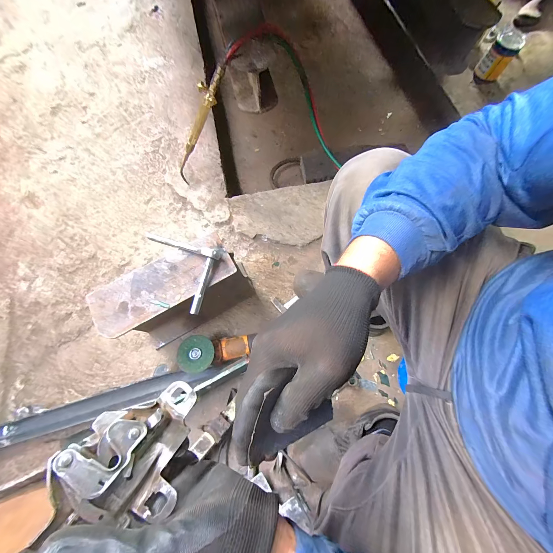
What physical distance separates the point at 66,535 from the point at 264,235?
0.774 m

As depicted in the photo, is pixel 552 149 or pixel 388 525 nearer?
pixel 552 149

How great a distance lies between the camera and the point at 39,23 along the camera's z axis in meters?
1.216

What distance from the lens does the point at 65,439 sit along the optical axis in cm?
65.6

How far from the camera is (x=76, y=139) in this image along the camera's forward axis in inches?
39.30

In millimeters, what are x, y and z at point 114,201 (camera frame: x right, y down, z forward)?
(-605, -281, 906)

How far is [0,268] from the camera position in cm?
83.0

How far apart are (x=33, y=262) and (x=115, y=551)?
3.415 ft

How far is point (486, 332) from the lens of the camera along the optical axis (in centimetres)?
28.3

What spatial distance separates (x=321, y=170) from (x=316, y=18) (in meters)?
0.996

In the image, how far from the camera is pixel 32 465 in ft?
2.142

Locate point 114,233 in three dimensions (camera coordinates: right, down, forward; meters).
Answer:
(-0.574, -0.154, 0.862)

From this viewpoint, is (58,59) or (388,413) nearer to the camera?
(388,413)

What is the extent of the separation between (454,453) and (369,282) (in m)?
0.283

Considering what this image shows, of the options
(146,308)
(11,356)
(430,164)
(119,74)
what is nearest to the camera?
(430,164)

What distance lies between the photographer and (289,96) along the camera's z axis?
1.048 metres

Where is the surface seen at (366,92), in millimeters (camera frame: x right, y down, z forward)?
(458, -939, 1237)

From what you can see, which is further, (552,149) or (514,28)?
(514,28)

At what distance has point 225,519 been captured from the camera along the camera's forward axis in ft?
0.569

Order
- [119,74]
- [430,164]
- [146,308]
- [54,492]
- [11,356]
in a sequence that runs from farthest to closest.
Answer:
1. [119,74]
2. [11,356]
3. [146,308]
4. [430,164]
5. [54,492]

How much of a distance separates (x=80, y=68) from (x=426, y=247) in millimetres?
1640

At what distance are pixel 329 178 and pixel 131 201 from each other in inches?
29.88

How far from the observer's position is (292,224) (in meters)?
0.867
